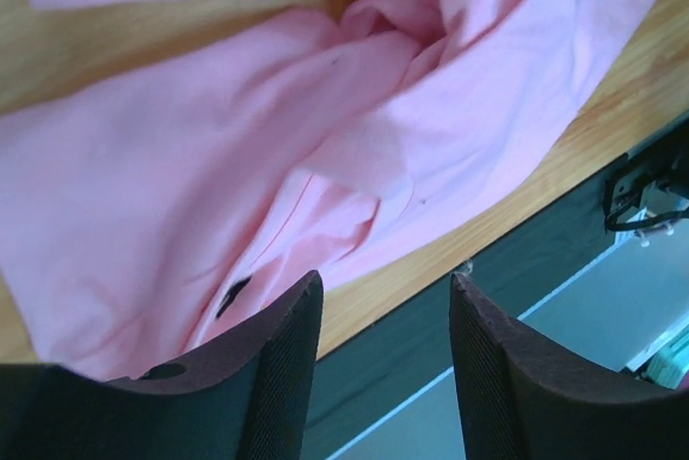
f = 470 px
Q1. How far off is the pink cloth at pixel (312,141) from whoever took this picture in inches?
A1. 7.1 inches

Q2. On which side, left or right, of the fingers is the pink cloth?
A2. left

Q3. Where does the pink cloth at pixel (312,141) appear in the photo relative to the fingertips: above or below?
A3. above

